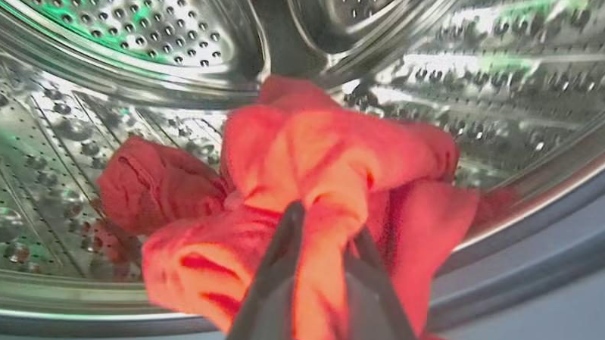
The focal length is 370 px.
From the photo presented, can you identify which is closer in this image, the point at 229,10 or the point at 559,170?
the point at 559,170

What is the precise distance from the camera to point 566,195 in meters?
0.140

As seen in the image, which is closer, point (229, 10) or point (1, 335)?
point (1, 335)

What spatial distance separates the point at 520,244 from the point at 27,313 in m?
0.215

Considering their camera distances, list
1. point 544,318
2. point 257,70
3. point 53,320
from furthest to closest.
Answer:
point 257,70 > point 53,320 > point 544,318

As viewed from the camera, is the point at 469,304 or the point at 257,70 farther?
the point at 257,70

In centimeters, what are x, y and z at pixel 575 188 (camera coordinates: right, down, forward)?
(10.7, 0.7, 13.8)

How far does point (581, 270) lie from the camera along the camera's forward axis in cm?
12.4

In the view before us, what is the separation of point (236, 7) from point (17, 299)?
1.041 ft

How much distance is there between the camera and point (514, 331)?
13.3 centimetres

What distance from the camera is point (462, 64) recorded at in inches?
13.64

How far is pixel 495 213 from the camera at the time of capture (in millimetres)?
165

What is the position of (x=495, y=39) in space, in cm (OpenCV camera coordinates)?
(17.3, -11.7, 32.7)

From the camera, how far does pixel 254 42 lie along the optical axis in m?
0.416

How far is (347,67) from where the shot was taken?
43.3cm

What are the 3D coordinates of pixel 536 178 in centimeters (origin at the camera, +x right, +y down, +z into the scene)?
(10.7, 0.4, 16.2)

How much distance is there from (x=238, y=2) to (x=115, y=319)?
0.315 metres

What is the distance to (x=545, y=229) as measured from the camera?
0.142 meters

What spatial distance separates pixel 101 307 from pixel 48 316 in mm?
21

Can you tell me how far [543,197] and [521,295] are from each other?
0.141 feet

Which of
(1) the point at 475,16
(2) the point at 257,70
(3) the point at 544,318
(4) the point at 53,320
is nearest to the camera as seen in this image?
(3) the point at 544,318

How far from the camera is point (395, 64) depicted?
40.2 centimetres

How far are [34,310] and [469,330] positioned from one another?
189 millimetres
